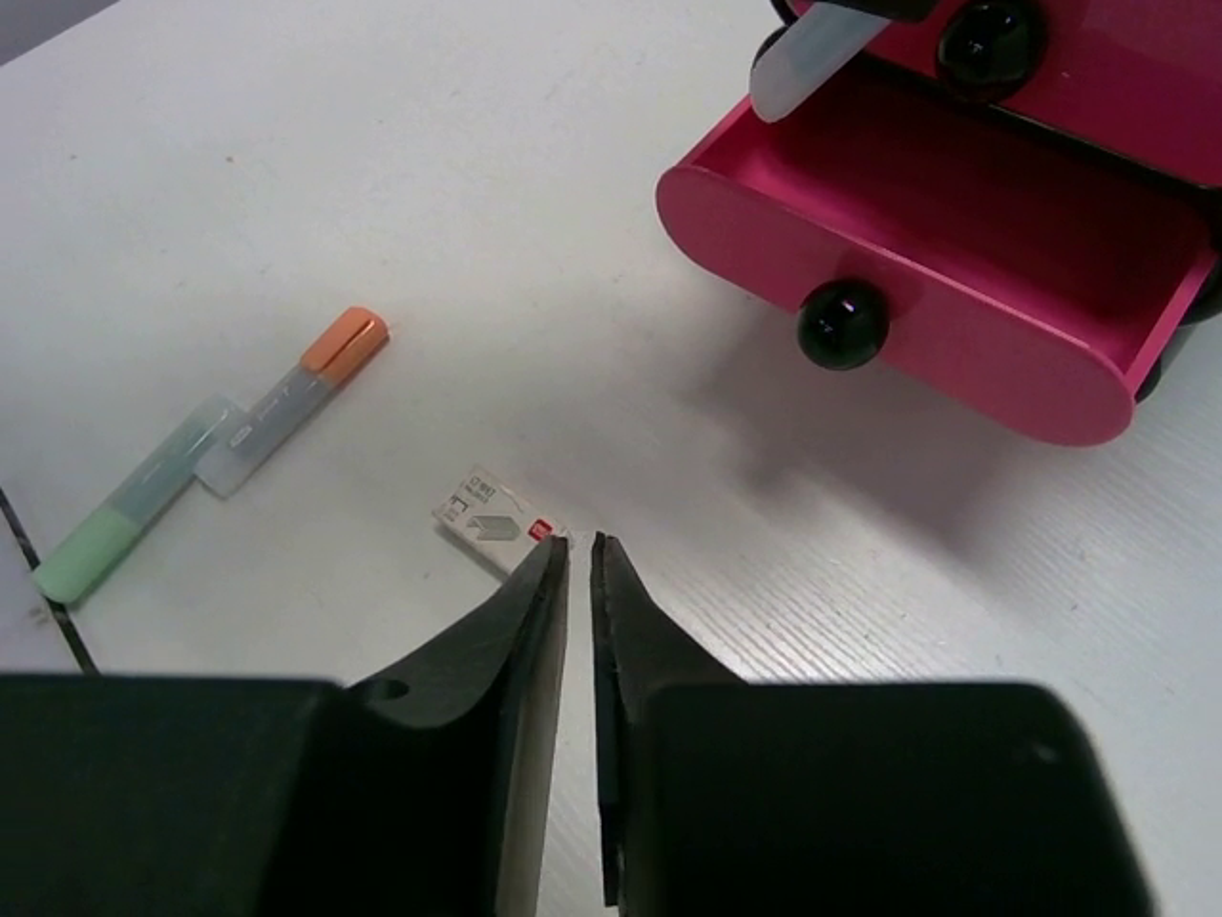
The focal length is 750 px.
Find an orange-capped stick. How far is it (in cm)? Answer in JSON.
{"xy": [358, 333], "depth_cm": 38.1}
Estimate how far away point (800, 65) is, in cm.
23.2
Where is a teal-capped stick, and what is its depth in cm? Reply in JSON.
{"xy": [100, 543], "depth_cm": 34.2}
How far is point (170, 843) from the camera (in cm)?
2.9
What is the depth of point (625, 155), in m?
0.437
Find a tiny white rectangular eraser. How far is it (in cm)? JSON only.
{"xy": [485, 514], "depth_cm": 32.2}
